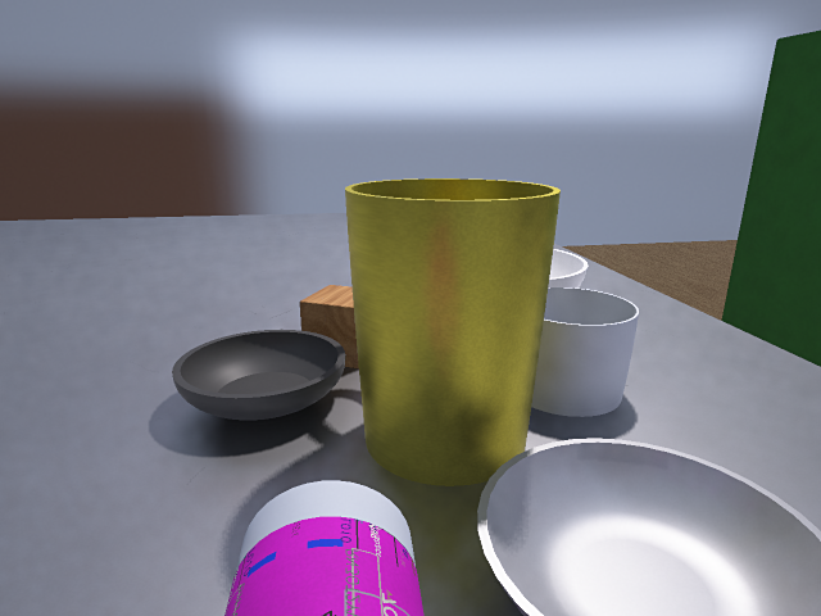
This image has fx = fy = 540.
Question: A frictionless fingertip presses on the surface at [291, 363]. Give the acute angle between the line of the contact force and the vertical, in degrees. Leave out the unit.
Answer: 36

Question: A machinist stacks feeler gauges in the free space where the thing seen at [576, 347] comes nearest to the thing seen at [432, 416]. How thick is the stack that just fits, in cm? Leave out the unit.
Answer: 1.3

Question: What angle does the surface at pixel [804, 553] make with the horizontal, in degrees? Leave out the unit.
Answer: 59

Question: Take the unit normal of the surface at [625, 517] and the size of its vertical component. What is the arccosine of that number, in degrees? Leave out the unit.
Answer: 21

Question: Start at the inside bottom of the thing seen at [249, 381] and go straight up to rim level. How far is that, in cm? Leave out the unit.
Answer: 2.0

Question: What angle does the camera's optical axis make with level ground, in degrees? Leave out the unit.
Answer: 18

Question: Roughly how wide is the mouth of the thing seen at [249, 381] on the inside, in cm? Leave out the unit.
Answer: 8.3

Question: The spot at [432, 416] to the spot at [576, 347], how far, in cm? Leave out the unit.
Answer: 9.4

